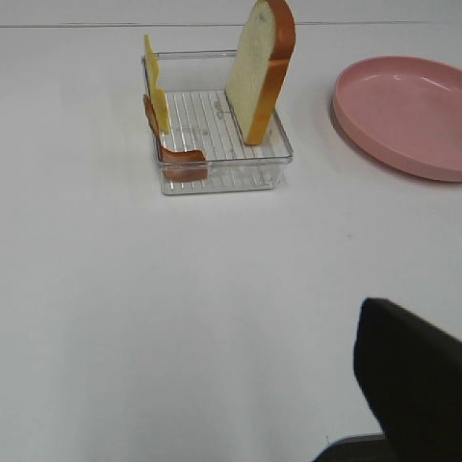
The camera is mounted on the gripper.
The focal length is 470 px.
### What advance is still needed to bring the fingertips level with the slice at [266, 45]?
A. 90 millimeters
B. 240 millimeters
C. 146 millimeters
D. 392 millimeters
D.

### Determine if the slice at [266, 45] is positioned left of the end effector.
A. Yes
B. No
B.

